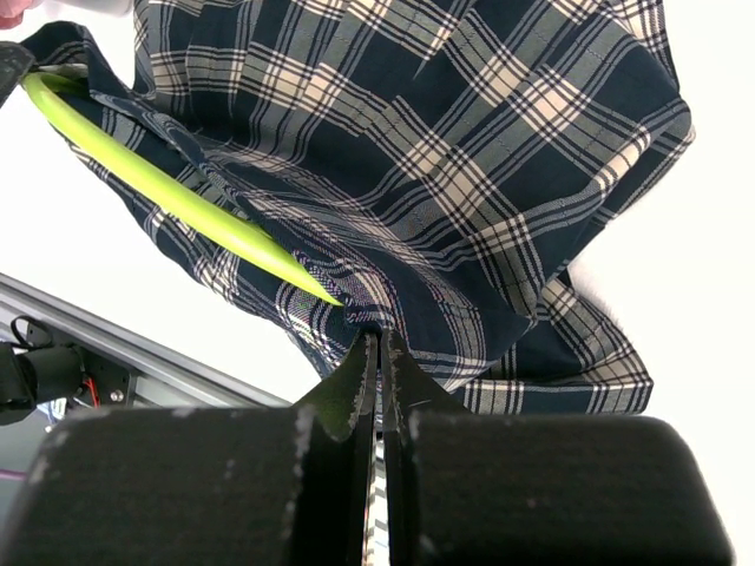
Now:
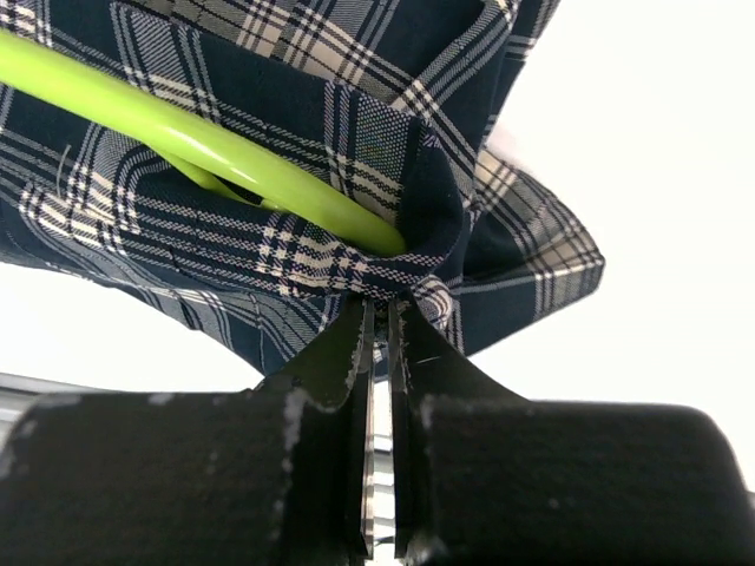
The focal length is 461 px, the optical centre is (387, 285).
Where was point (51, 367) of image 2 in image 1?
[251, 325]
